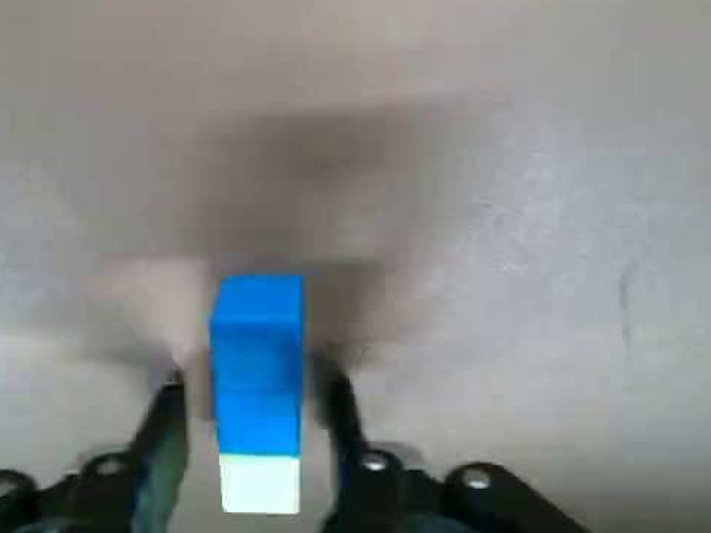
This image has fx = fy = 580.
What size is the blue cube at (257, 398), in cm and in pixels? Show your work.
Physical size ≈ 5.8 cm
Opposite edges: (257, 276), (257, 513)
Size in the image = 513 - 276 = 237 px
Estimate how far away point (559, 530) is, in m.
0.087
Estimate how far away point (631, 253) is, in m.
0.134
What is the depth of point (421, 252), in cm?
13.6
